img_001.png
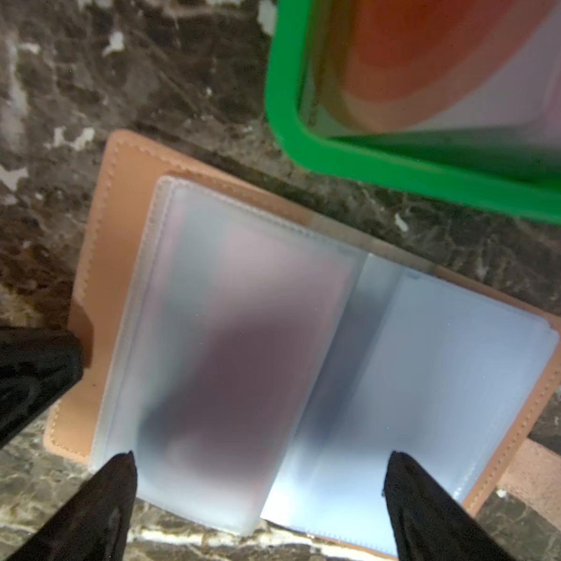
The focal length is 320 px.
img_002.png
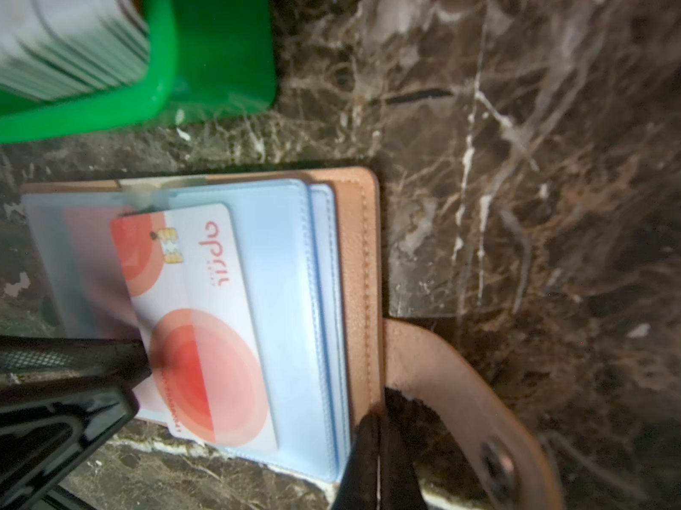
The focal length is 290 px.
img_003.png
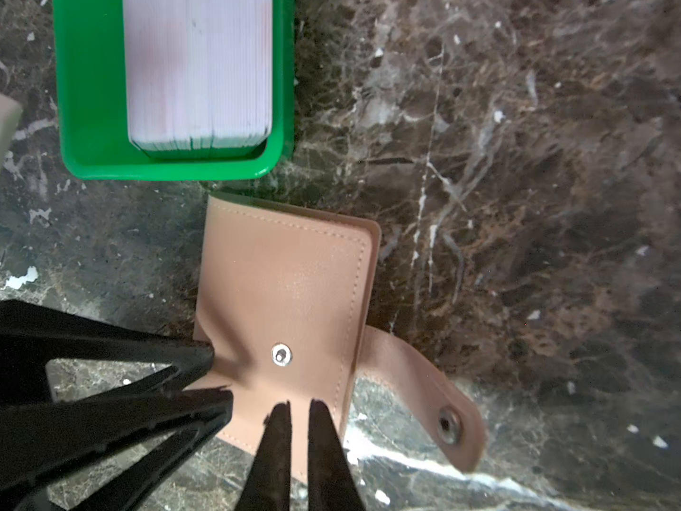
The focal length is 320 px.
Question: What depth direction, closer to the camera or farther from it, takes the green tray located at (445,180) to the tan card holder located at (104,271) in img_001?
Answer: farther

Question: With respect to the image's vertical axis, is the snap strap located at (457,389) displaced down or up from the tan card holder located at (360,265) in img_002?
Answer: down

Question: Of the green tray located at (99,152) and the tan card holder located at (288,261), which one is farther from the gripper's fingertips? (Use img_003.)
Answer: the green tray

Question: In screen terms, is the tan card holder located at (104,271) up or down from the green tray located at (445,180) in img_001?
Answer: down

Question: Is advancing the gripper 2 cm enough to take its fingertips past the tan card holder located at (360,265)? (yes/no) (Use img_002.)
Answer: yes

